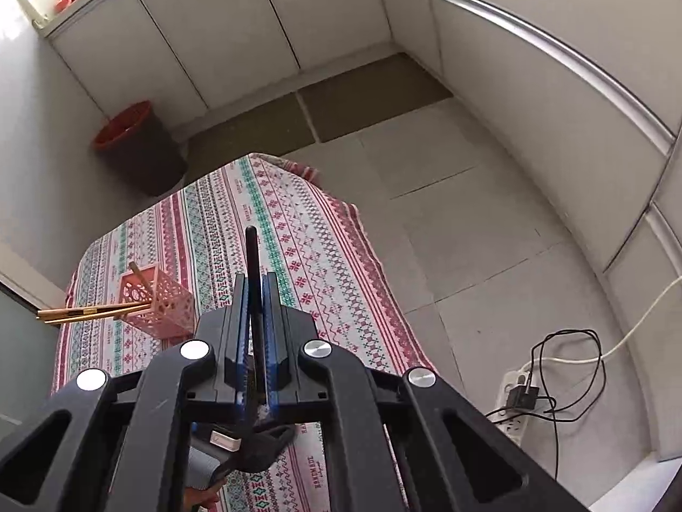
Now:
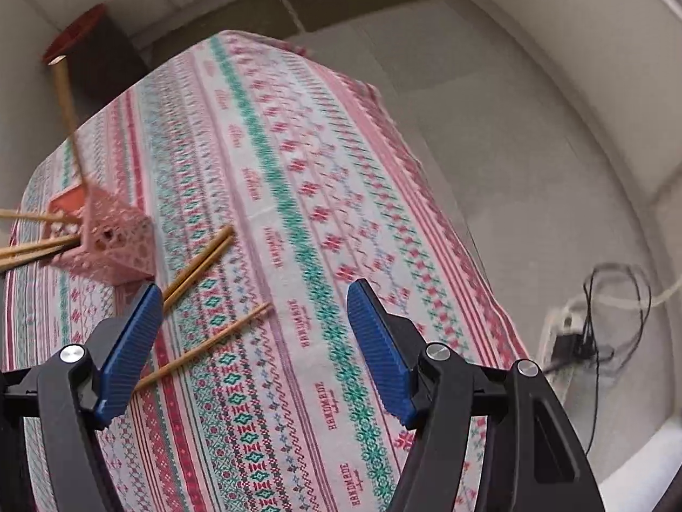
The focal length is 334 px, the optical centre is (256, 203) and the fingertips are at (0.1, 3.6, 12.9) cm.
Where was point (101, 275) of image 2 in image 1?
[154, 330]
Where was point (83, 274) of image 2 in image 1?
[141, 328]
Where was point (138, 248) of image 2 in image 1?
[183, 313]
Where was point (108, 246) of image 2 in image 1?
[166, 310]
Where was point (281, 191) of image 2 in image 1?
[283, 282]
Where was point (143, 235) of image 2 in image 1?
[187, 305]
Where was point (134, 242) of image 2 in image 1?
[181, 309]
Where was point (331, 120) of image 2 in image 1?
[320, 235]
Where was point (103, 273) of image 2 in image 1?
[157, 328]
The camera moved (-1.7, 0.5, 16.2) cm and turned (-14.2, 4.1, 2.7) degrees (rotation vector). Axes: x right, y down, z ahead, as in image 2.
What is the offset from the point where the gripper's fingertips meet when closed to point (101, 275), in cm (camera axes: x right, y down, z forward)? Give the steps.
In image 1: (154, 330)
Lens distortion: too large to triangulate
Depth ≈ 29.8 cm
Right of the camera ≈ -15.3 cm
Down from the camera ≈ 7.1 cm
From the fingertips = (right, down, depth) - fingertips = (-15.3, 7.1, 29.8) - (0.1, 3.6, 12.9) = (-15.4, 3.5, 16.9) cm
Would the fingertips close on that exact spot? no
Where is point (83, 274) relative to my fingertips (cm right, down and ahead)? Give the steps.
In image 1: (141, 328)
Lens distortion: too large to triangulate
Depth ≈ 28.8 cm
Right of the camera ≈ -16.8 cm
Down from the camera ≈ 6.8 cm
From the fingertips = (right, down, depth) - fingertips = (-16.8, 6.8, 28.8) - (0.1, 3.6, 12.9) = (-16.9, 3.2, 15.9) cm
Would the fingertips close on that exact spot? no
